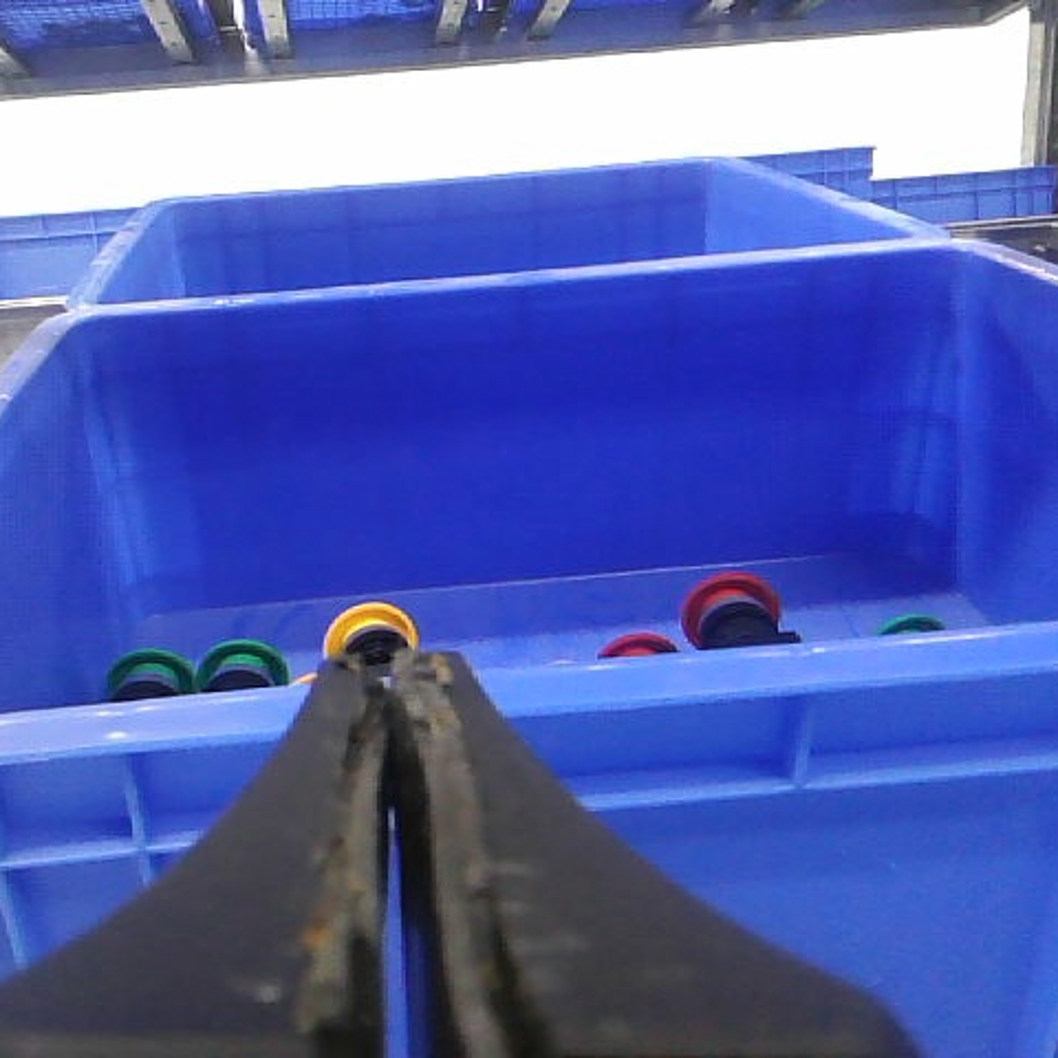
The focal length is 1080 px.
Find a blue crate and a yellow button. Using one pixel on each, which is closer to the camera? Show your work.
Blue crate: at (12, 739), depth ≈ 20.5 cm
Yellow button: at (366, 631), depth ≈ 42.5 cm
Comparison: 20.5 < 42.5
Answer: blue crate
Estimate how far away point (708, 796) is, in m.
0.220
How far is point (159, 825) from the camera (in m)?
0.215
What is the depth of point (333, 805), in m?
0.084
